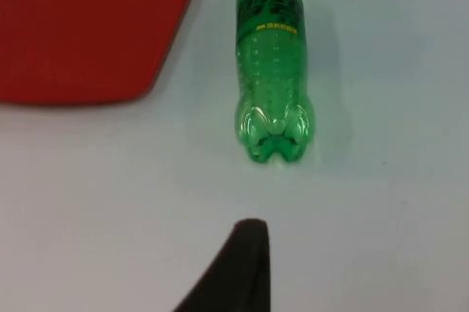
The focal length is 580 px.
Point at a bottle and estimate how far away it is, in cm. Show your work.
Position in the image: (275, 122)
Opposite edges: (236, 52), (306, 52)
Span in pixels = 306 − 236 = 70 px
True span ≈ 5.7 cm
Depth = focal length × true span ÷ span in pixels = 580 × 5.7 ÷ 70 = 47.2 cm
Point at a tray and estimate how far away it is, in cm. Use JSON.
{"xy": [83, 28], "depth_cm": 56.6}
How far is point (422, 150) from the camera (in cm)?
46.8
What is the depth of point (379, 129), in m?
0.48
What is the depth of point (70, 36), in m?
0.56
